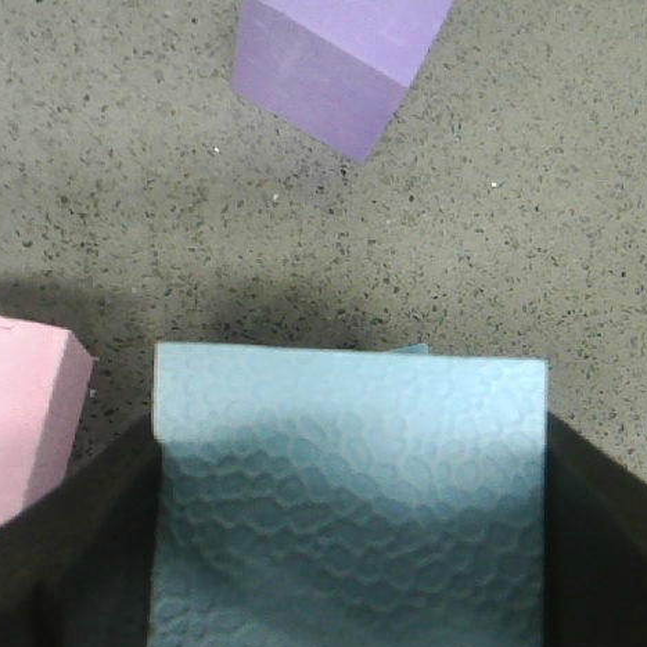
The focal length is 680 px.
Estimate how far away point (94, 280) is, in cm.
23.9
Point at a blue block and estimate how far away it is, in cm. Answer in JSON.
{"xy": [349, 518], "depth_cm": 10.1}
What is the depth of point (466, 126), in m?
0.288
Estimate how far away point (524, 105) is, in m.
0.297
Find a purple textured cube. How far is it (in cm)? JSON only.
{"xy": [331, 65], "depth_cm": 22.4}
